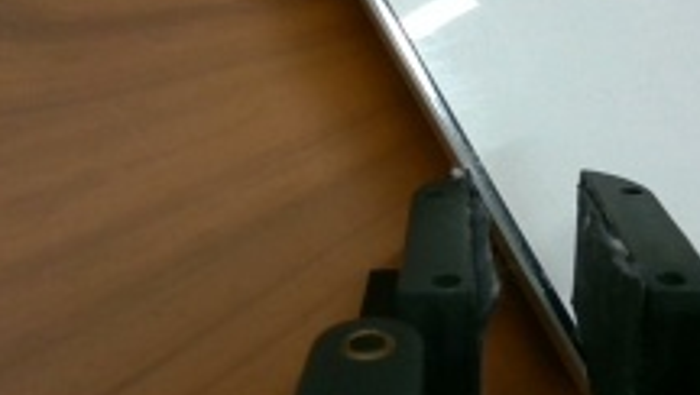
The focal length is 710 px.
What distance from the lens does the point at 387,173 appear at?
120 mm

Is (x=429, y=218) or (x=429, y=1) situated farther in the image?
(x=429, y=1)

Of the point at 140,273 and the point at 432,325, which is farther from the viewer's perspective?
the point at 140,273

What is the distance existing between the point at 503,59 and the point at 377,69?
2.6 centimetres

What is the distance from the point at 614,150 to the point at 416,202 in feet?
0.19

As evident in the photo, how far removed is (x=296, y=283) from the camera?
0.11 metres

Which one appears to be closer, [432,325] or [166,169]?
[432,325]

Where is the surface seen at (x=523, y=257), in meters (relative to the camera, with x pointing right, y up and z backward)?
(0.024, -0.008, -0.096)

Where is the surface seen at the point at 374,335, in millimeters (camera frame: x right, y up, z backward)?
(3, -13, -69)

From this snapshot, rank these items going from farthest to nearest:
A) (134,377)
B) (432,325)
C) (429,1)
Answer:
(429,1), (134,377), (432,325)

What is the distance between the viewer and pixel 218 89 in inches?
4.63

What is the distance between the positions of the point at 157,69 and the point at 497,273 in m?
0.06

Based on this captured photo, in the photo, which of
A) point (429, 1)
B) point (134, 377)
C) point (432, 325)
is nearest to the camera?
point (432, 325)

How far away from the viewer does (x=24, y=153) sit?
10.8cm

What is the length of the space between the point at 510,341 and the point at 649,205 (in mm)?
31

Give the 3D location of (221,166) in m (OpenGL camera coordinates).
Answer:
(-0.019, 0.005, -0.114)

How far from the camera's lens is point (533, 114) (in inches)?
5.19

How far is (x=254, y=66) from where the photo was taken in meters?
0.12

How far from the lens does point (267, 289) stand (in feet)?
0.36

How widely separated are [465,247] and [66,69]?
0.07 metres

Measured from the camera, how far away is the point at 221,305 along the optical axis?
0.354ft

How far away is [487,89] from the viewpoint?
5.15 inches
